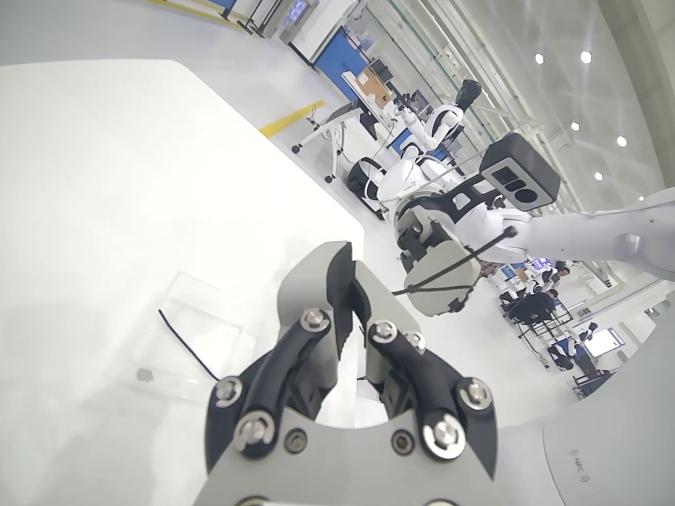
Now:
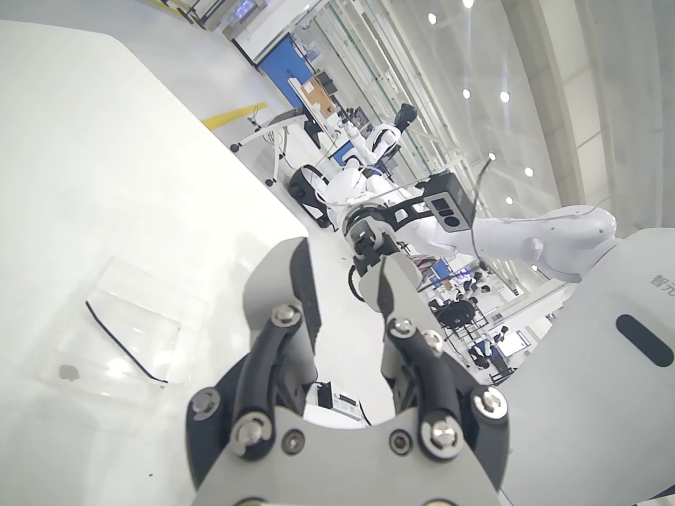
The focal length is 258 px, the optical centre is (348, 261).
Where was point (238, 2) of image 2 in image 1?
[291, 5]
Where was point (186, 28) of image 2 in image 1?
[246, 39]
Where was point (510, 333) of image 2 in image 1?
[600, 331]
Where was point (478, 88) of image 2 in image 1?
[553, 51]
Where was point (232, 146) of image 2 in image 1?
[293, 148]
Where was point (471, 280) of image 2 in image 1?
[551, 270]
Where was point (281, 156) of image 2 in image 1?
[339, 152]
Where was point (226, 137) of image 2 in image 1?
[287, 140]
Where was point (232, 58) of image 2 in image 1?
[290, 61]
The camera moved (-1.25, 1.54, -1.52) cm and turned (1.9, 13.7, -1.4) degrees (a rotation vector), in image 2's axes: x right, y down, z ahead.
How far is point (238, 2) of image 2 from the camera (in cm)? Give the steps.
Match in image 1: (291, 5)
Lens distortion: too large to triangulate
Depth by eye ≈ 363.3 cm
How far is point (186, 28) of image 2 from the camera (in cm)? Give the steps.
Match in image 1: (246, 39)
Lens distortion: too large to triangulate
Depth by eye ≈ 303.6 cm
